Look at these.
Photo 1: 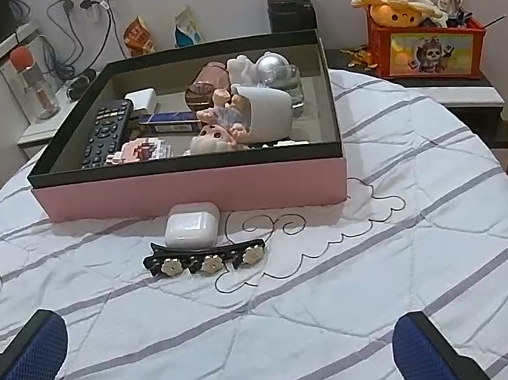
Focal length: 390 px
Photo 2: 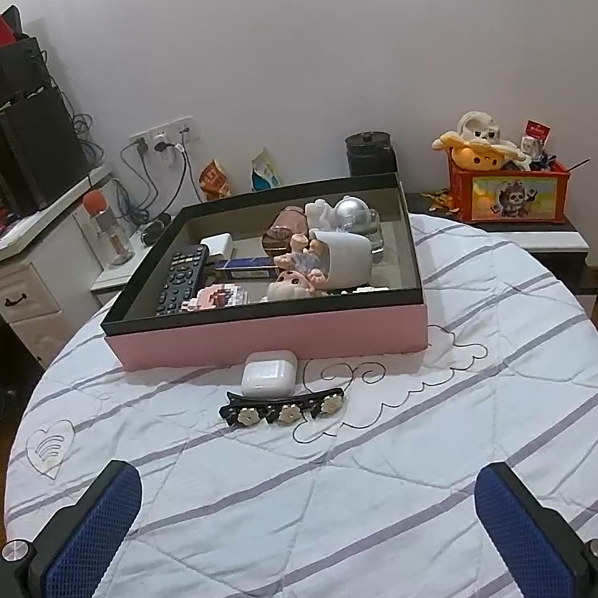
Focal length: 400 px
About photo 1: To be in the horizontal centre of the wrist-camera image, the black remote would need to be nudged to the right.
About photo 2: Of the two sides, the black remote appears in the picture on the left.
